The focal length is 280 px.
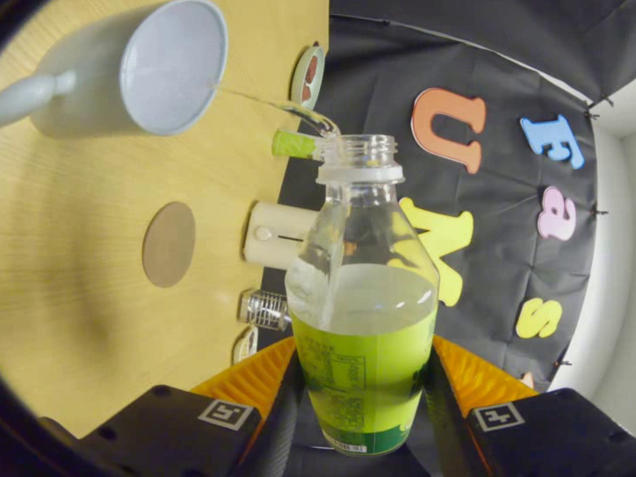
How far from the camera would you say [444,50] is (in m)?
0.737

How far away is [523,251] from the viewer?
84.2 cm

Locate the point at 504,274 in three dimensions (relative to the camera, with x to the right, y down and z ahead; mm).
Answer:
(657, 160, 846)

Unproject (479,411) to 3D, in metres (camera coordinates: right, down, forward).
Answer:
(0.047, 0.066, 0.063)

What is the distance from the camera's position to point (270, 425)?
0.247ft

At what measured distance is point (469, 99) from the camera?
78.6 cm

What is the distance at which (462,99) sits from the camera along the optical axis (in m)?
0.786

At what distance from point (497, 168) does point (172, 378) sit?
1130 millimetres

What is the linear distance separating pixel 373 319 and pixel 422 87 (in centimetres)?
97.9

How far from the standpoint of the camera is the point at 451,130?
0.803 meters

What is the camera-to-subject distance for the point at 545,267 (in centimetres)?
84.2

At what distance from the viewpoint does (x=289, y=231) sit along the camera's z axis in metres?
0.520

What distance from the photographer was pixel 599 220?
872 mm

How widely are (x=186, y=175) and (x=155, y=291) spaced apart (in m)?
0.184

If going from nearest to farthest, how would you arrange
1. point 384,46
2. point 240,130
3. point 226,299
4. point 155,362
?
point 155,362
point 240,130
point 226,299
point 384,46

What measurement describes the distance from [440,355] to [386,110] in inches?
34.50

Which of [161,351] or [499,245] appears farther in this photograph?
[499,245]

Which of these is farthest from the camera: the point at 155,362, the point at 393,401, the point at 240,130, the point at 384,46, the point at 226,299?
the point at 384,46

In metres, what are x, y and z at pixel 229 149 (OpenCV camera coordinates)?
(-0.162, -0.175, 0.463)

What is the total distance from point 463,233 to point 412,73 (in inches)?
26.03

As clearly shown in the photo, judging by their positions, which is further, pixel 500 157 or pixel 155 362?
pixel 500 157

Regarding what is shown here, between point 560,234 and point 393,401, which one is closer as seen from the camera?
point 393,401

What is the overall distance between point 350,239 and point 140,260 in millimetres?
296
